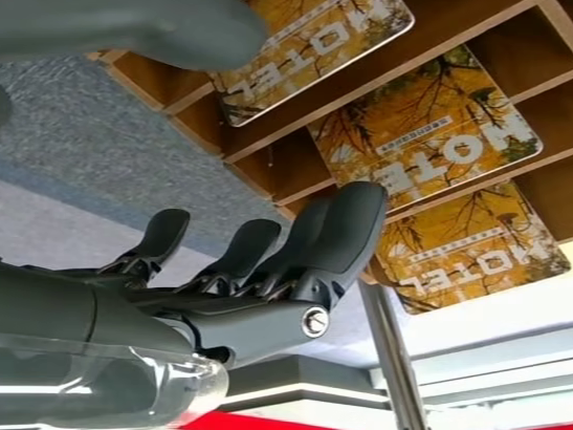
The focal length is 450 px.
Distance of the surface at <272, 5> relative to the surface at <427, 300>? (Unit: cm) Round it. 13
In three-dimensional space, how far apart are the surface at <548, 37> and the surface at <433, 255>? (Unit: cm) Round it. 9
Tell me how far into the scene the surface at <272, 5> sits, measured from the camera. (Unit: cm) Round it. 15
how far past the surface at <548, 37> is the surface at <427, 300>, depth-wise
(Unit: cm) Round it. 3
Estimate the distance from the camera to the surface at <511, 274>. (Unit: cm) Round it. 18
